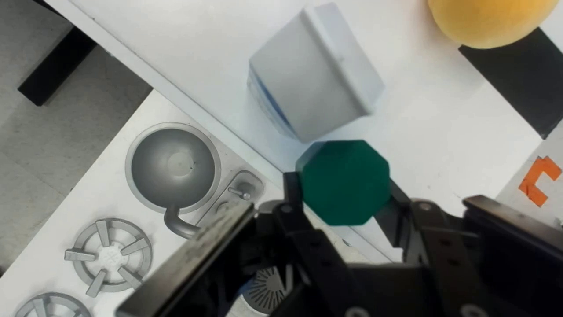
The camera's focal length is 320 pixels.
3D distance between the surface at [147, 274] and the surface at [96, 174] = 20.1 centimetres
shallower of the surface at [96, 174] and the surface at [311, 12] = the surface at [311, 12]
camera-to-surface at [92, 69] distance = 96.4 centimetres
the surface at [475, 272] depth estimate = 8.7 centimetres
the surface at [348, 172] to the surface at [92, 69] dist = 104.5 centimetres
